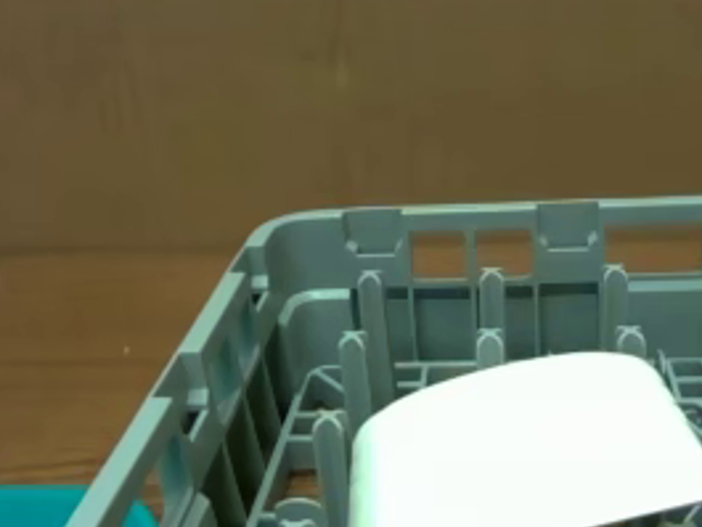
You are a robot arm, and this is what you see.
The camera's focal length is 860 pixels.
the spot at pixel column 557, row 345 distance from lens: 0.44 m.
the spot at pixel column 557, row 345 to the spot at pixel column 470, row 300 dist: 0.05 m.
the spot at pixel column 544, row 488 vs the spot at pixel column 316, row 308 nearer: The spot at pixel column 544, row 488.
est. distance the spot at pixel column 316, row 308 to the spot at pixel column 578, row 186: 0.26 m.
